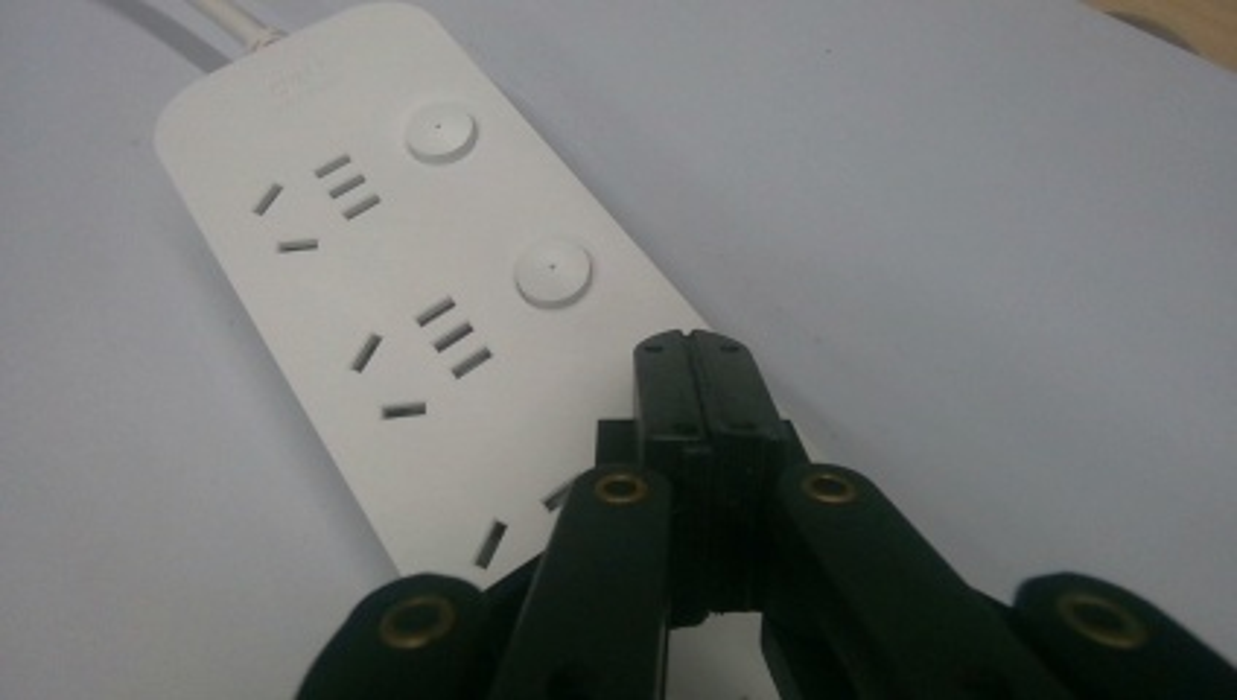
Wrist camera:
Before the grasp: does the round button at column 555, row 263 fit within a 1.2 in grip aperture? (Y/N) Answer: Y
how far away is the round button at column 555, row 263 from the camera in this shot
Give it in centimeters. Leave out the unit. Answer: 11.9
